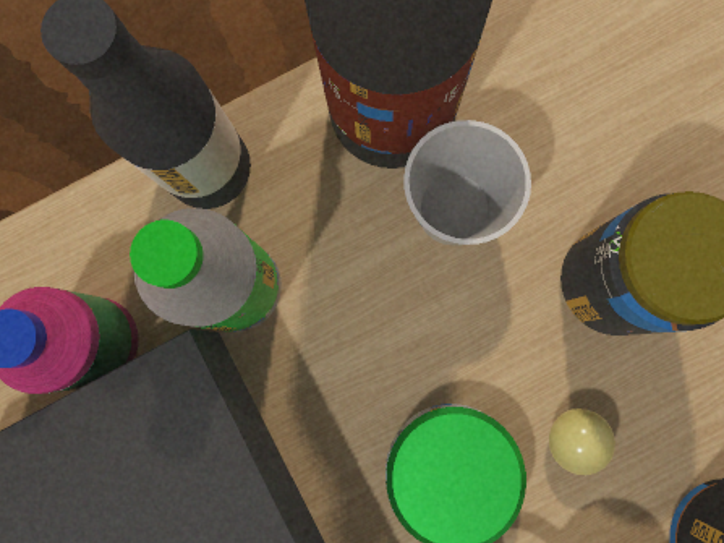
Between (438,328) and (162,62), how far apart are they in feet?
0.824

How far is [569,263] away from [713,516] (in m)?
0.166

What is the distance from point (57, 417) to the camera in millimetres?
438

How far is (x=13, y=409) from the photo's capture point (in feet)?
1.706

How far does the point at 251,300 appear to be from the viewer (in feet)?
1.413

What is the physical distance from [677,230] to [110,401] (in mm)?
314

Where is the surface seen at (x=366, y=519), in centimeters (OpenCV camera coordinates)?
(0.3, 15.8, 50.7)

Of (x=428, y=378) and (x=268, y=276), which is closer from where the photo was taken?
(x=268, y=276)

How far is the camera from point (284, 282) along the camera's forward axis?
0.524m

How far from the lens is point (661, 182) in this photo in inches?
20.67

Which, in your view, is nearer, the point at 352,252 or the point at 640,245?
the point at 640,245

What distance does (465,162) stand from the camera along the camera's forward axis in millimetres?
502

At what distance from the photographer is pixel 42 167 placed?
112.6 centimetres

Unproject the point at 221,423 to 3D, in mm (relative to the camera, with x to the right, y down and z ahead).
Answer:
(-78, 84, 436)

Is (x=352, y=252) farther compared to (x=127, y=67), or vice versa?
(x=352, y=252)

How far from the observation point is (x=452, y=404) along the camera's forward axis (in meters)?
0.504

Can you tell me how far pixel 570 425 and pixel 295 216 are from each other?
222 millimetres

